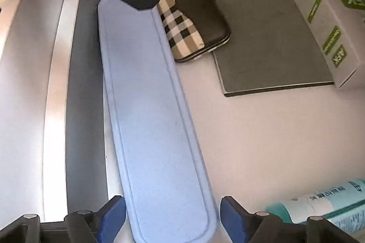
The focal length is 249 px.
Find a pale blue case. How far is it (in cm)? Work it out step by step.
Location: (154, 125)
Edge pixels: (112, 131), (190, 115)
Span in the image = √((190 − 112)² + (131 − 115)²) = 80 px
Real span ≈ 5.4 cm
Distance = focal length × real span / span in the image = 249 × 5.4 / 80 = 16.8 cm
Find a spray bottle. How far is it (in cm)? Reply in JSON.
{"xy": [336, 201], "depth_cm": 14.3}
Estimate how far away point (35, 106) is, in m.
0.135
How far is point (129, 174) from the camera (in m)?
0.154
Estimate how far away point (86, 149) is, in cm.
16.8
